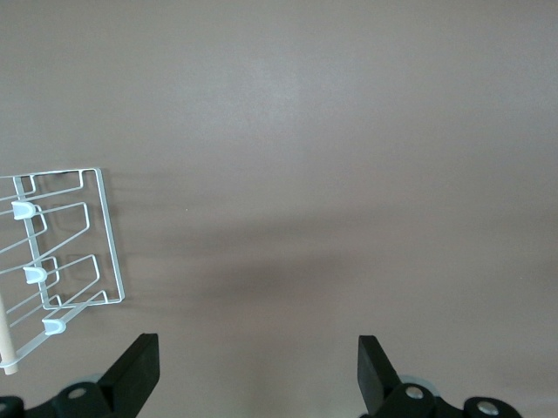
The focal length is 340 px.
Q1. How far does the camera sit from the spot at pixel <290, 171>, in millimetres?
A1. 540 millimetres from the camera.

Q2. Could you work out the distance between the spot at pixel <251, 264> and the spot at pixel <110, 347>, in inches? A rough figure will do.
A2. Around 12 inches.

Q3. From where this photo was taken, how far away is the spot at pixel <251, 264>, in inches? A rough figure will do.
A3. It's about 22 inches away.

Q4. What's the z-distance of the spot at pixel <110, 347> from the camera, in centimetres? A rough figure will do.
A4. I'd estimate 59 centimetres.

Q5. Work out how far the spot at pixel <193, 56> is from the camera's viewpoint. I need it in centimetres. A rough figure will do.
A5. Approximately 50 centimetres.

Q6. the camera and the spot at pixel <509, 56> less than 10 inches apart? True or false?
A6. False

